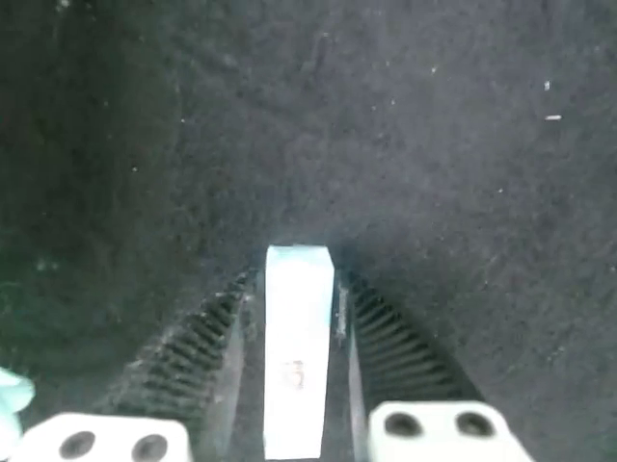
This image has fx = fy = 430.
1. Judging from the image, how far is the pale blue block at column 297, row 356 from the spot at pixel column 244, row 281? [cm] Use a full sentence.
In the real scene, the pale blue block at column 297, row 356 and the spot at pixel column 244, row 281 are separated by 2.7 centimetres, point to point.
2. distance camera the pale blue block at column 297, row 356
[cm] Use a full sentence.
The distance from the camera to the pale blue block at column 297, row 356 is 12.7 centimetres.
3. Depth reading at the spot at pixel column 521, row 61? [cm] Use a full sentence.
The spot at pixel column 521, row 61 has a depth from the camera of 10.5 centimetres.
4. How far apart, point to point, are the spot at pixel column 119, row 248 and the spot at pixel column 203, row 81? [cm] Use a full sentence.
The segment joining the spot at pixel column 119, row 248 and the spot at pixel column 203, row 81 has a length of 5.2 centimetres.
